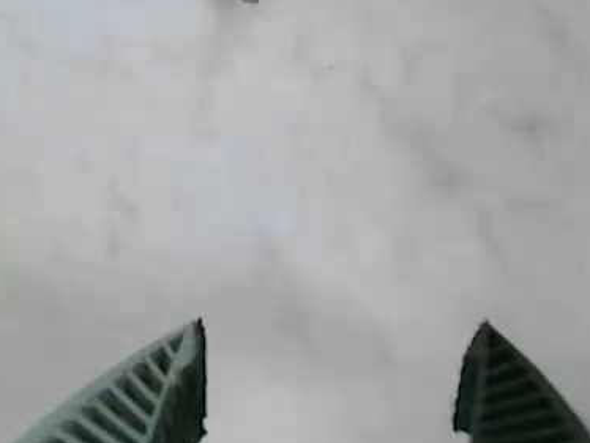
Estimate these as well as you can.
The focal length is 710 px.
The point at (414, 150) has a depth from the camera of 18.1 centimetres.
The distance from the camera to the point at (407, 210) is 17.9 centimetres.
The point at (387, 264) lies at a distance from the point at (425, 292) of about 1.1 centimetres.
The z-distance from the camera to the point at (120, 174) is 18.4 centimetres.
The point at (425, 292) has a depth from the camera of 17.6 centimetres.
